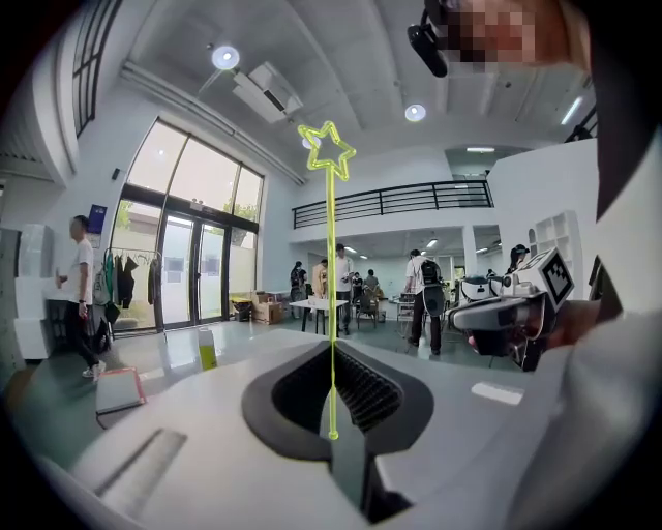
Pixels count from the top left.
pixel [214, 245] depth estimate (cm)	315
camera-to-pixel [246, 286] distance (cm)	393
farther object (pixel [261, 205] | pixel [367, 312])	pixel [261, 205]
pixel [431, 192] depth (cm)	352
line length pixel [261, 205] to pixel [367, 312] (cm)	422
